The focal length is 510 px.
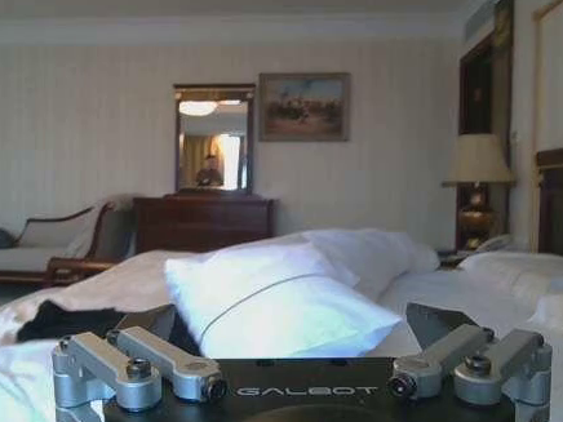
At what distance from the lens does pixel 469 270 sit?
2.44m

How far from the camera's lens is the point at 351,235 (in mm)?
1721

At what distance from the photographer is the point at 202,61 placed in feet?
14.25

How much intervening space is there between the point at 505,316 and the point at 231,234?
8.402ft

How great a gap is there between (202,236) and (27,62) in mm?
2278

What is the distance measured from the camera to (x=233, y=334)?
0.95 meters

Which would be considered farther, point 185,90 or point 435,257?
point 185,90

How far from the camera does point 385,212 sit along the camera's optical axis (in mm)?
4338

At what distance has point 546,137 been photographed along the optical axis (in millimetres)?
2673

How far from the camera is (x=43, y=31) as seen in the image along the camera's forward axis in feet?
14.40

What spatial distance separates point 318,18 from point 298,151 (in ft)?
3.72

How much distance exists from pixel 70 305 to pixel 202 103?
3100mm

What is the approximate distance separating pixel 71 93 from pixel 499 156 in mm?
3493

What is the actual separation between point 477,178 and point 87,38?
3.43 meters

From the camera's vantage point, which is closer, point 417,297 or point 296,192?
point 417,297

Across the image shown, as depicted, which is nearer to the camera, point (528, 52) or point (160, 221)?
point (528, 52)

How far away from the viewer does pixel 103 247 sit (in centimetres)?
386.8

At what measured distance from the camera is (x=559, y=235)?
2460 millimetres

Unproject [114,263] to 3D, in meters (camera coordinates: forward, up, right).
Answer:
(2.592, -0.270, -0.858)

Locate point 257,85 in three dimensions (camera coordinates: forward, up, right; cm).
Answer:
(432.9, 107.1, -20.9)

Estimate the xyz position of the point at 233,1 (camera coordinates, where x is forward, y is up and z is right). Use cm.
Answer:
(392.4, 163.3, -38.1)

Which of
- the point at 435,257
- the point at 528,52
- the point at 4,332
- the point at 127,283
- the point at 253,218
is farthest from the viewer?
the point at 253,218

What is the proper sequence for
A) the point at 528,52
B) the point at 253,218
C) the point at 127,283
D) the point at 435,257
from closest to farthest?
the point at 127,283 → the point at 435,257 → the point at 528,52 → the point at 253,218
